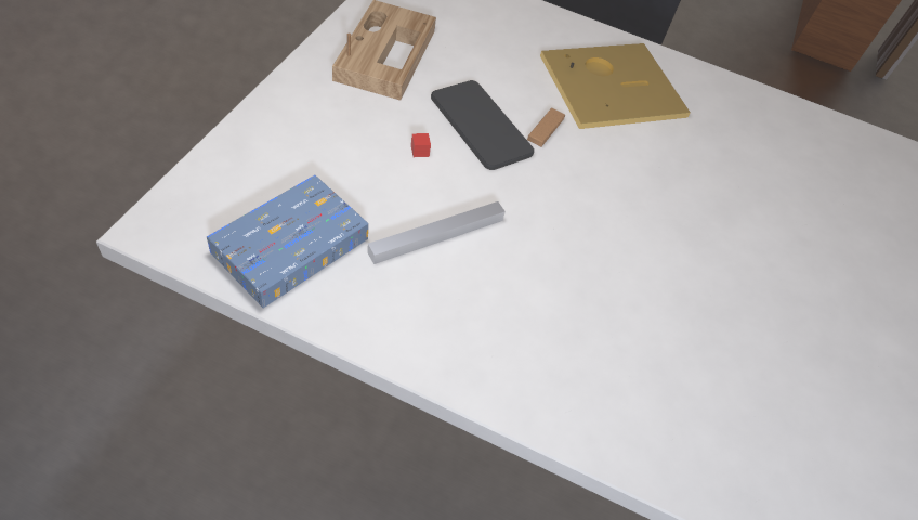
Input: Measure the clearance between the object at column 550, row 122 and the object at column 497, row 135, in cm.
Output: 0.5
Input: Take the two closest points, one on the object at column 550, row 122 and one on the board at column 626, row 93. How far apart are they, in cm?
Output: 1.4
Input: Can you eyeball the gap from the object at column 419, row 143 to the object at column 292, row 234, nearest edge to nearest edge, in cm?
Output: 12.5
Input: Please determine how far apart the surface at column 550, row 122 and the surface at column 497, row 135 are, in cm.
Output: 7.8
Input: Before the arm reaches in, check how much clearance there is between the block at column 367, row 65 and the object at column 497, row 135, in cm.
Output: 3.4
